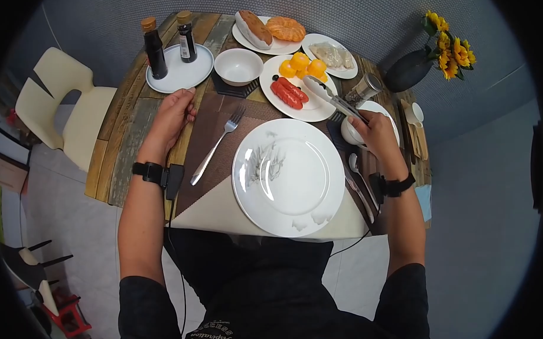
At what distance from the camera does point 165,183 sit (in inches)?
11.53

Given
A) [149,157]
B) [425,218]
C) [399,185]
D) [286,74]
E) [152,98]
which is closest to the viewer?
[149,157]

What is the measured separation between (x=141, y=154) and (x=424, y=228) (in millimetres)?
582

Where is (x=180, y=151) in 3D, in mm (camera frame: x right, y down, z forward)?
(-190, -38, 349)

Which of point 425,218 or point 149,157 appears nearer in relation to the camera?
point 149,157

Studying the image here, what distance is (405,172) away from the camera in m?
0.293

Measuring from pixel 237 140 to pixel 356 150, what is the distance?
0.315 meters

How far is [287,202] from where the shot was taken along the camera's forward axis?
370mm

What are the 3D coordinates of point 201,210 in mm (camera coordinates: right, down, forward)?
(-137, 81, 330)

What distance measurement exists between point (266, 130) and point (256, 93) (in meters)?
0.109

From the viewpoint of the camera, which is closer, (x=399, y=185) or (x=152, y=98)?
(x=399, y=185)

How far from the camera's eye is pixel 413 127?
58.6cm

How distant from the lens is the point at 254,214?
0.351 metres

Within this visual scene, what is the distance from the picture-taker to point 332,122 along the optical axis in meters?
0.466

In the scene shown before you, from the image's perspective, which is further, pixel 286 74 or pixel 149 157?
pixel 286 74

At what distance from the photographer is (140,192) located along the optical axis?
0.804 feet

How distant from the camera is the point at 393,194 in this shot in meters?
0.310

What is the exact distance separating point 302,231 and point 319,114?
287 mm

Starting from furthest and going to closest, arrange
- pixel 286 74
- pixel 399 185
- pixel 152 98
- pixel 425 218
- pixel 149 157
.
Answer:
pixel 425 218 > pixel 286 74 > pixel 152 98 > pixel 399 185 > pixel 149 157

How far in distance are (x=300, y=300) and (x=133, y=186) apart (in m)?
0.373

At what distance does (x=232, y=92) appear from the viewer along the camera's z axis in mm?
410

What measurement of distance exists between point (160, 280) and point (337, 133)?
531mm

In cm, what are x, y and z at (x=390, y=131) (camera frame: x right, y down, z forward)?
(24.3, -7.6, 30.9)
